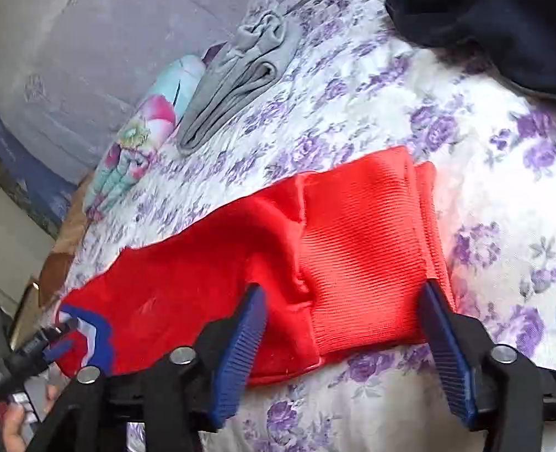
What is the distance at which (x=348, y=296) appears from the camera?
0.124 metres

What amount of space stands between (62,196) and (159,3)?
1.176 meters

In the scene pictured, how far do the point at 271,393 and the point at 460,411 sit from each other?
0.104m

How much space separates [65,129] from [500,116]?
146.8cm

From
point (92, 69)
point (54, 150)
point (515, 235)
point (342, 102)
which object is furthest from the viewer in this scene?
point (54, 150)

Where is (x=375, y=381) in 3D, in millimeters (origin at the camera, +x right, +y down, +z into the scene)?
(33, 58, 112)

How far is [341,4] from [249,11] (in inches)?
16.02

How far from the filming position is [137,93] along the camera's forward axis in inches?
42.01

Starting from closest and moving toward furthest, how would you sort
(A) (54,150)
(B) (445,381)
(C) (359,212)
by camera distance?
(B) (445,381) → (C) (359,212) → (A) (54,150)

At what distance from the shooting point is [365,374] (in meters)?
0.117

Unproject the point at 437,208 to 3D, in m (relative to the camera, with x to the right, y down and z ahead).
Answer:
(0.066, -0.007, 0.129)

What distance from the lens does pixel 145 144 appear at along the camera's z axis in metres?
0.729

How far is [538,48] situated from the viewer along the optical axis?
0.366 feet

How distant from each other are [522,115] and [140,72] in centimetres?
115.7

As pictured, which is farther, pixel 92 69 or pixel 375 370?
pixel 92 69

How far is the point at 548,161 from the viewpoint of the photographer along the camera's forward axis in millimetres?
95

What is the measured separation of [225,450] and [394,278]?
13.2 centimetres

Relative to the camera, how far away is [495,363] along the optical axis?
6.2cm

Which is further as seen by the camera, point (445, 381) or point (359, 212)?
point (359, 212)

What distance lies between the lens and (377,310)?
11.6 centimetres

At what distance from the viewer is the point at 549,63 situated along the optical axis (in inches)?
4.17

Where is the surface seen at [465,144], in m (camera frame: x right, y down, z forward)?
(0.084, -0.037, 0.134)

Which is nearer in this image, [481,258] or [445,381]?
[445,381]
